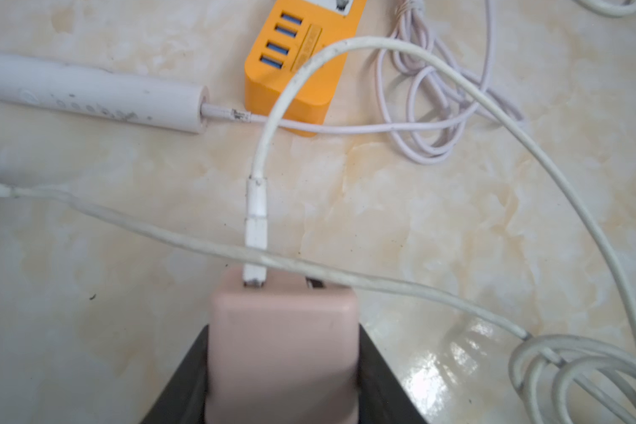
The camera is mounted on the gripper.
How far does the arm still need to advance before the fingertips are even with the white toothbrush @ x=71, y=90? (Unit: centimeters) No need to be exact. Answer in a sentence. Only counting the approach direction, the white toothbrush @ x=71, y=90 is forward of the fingertip plane by 8 centimeters.
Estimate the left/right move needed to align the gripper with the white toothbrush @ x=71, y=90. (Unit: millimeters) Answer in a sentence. The off-center distance of the white toothbrush @ x=71, y=90 from the gripper centerline is 105 millimeters to the left.
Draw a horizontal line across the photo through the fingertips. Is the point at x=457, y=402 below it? Yes.
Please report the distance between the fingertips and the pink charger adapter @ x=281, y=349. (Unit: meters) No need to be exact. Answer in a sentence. The pink charger adapter @ x=281, y=349 lies roughly 0.03 meters from the fingertips.
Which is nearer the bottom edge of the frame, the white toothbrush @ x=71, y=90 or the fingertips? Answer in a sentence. The fingertips are nearer the bottom of the frame than the white toothbrush @ x=71, y=90.
